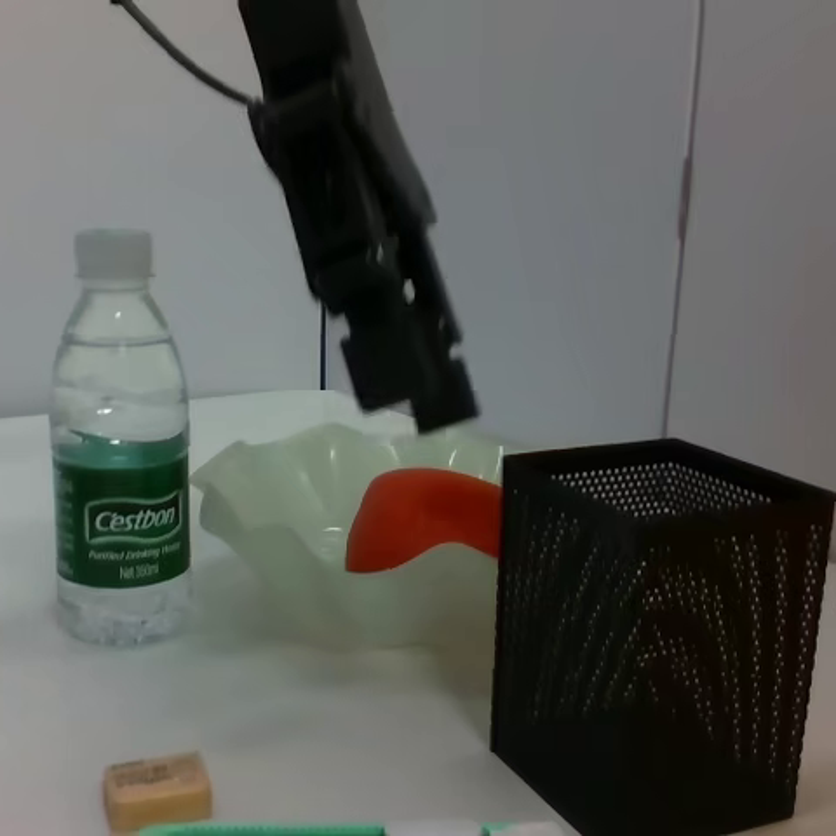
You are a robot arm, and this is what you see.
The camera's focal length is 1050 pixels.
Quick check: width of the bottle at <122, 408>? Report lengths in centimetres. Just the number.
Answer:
5.6
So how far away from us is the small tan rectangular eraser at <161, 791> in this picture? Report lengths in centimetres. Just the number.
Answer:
33.1
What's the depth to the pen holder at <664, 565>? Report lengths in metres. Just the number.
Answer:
0.294
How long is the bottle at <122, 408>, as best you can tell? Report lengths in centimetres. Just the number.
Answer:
17.5
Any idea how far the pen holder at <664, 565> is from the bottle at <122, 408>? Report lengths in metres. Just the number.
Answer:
0.228
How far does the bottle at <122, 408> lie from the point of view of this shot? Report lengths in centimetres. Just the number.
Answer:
43.5
